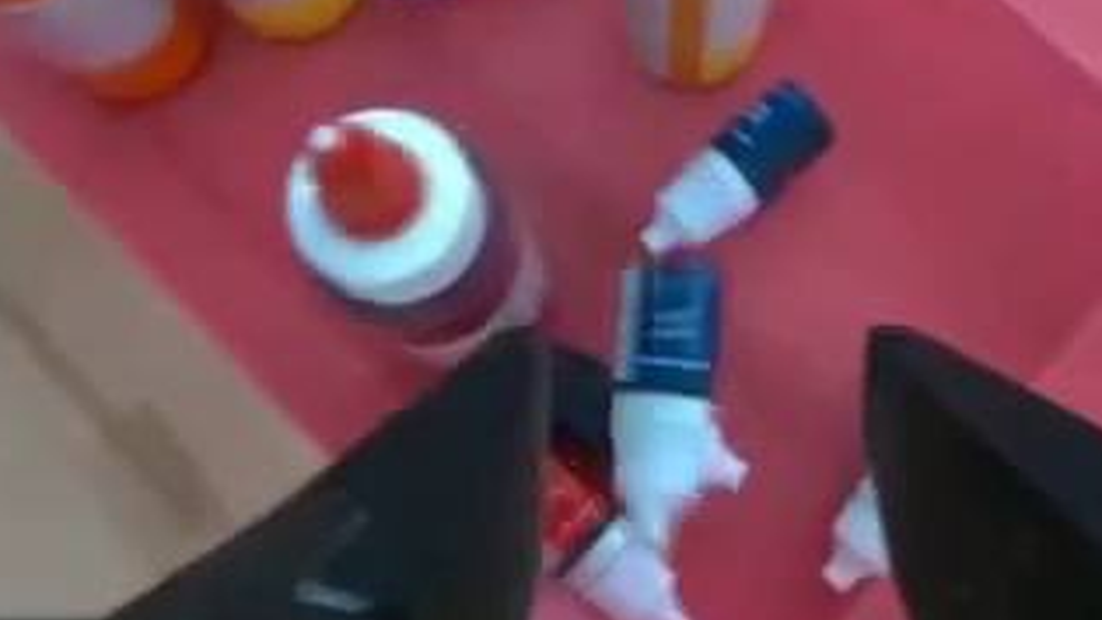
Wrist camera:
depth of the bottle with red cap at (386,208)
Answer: about 16.2 cm
